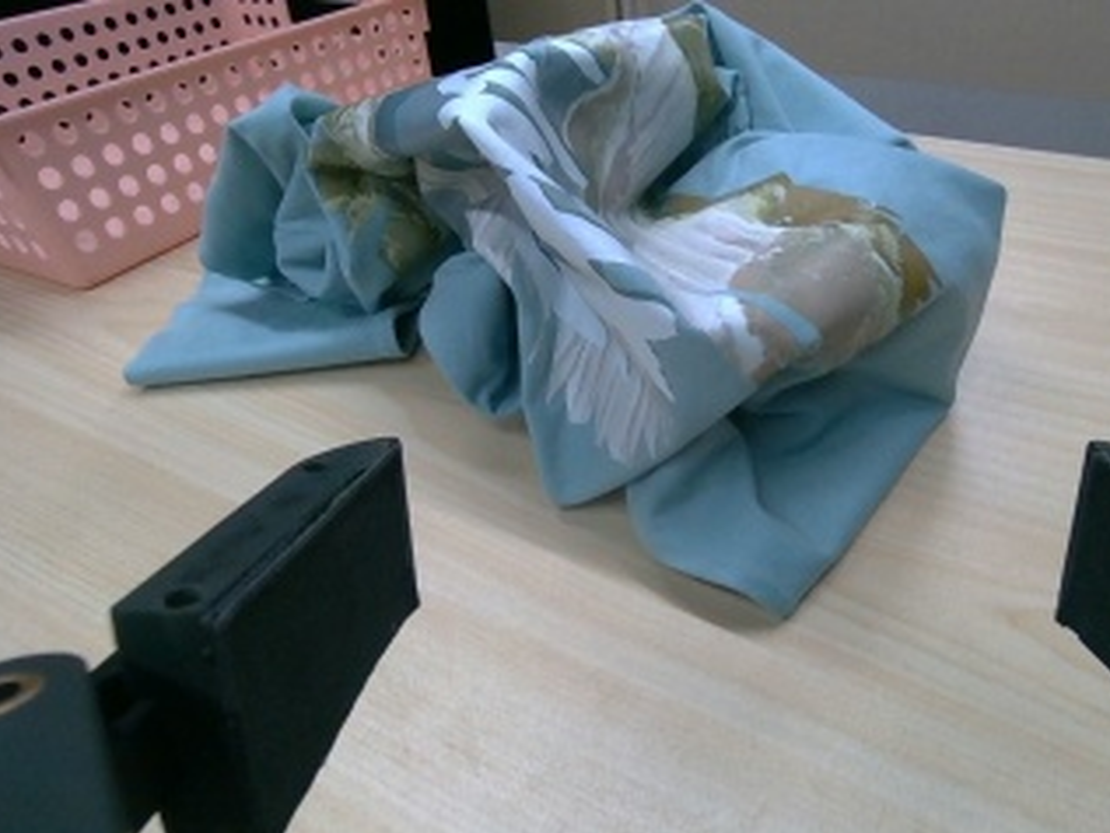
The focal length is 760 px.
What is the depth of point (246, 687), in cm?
6.2
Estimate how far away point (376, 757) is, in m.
0.185
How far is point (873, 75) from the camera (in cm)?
153.2
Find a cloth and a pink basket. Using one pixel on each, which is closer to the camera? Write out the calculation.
Cloth: pixel (677, 257), depth ≈ 22.8 cm
Pink basket: pixel (89, 96), depth ≈ 34.5 cm
Compare the depths: 22.8 < 34.5
Answer: cloth
